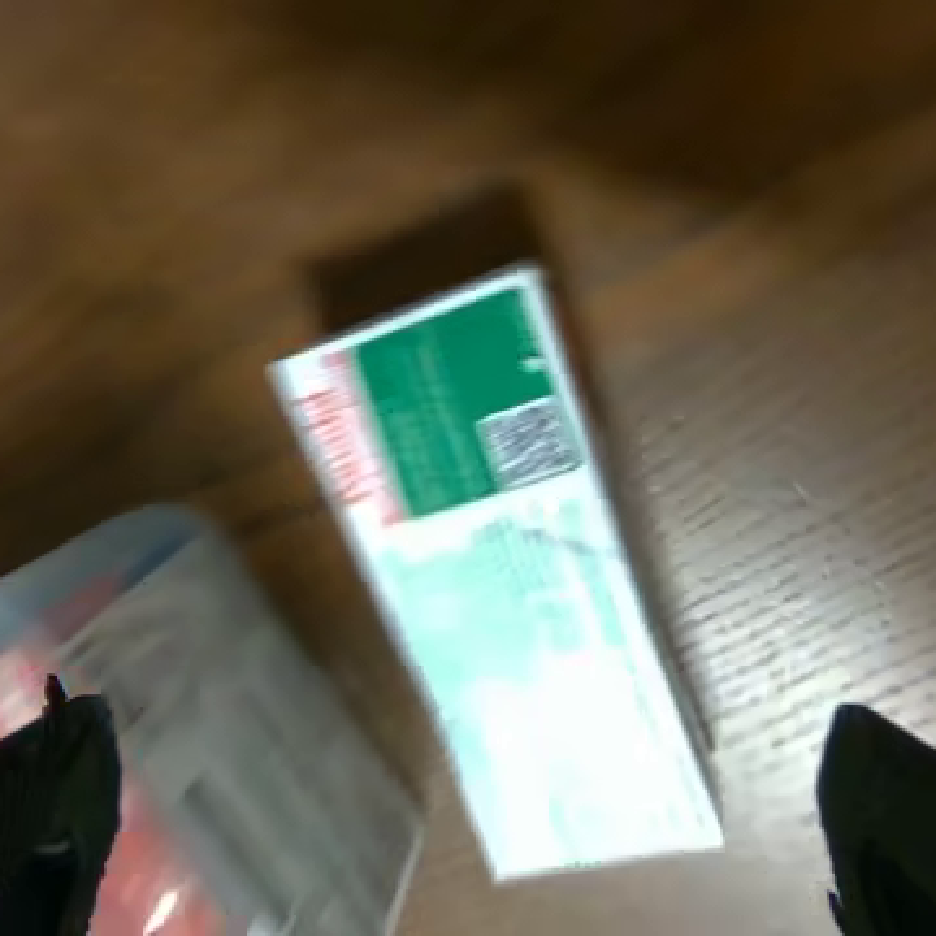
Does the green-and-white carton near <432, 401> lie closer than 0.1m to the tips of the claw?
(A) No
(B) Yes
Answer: (B) Yes
